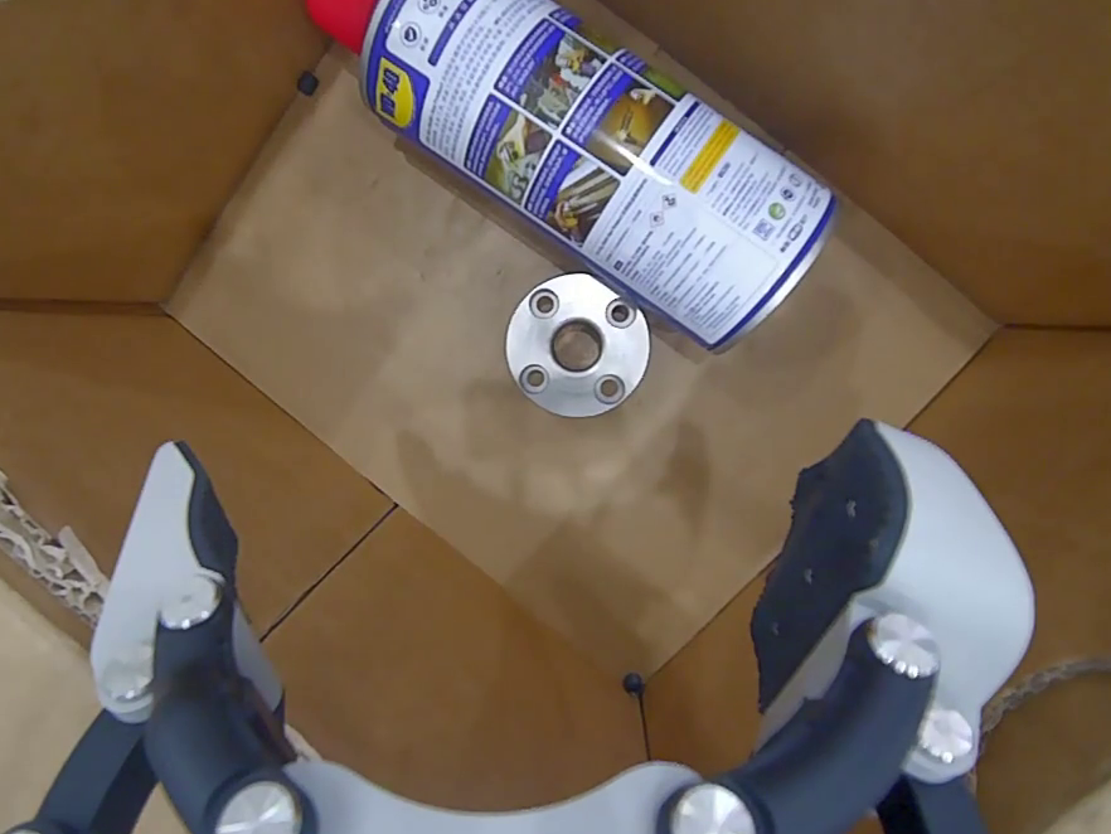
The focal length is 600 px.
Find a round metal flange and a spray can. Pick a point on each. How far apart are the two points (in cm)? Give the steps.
Round metal flange: pixel (573, 348), depth ~ 26.1 cm
Spray can: pixel (573, 137), depth ~ 18.5 cm
Gap in the image plane ~ 5.8 cm
Depth gap = 26.1 - 18.5 = 7.6 cm
Distance = sqrt(gap in the image plane**2 + depth gap**2) = sqrt(5.8**2 + 7.6**2) = 9.6 cm
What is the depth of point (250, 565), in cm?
18.2
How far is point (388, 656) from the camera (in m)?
0.188
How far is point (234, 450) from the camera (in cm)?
22.6
